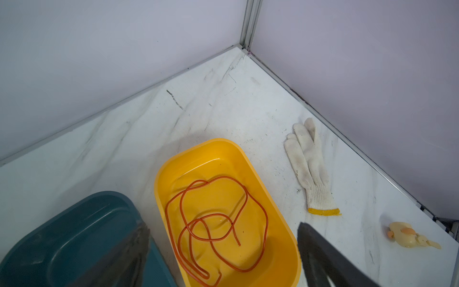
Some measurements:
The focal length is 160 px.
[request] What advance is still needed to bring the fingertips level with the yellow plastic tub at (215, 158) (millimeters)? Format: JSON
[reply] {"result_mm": 233}
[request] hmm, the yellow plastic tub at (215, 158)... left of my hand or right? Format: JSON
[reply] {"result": "left"}
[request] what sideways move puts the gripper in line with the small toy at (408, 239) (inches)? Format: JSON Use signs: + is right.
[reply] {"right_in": 13.6}
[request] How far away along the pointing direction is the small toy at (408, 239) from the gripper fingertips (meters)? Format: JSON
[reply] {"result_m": 0.127}
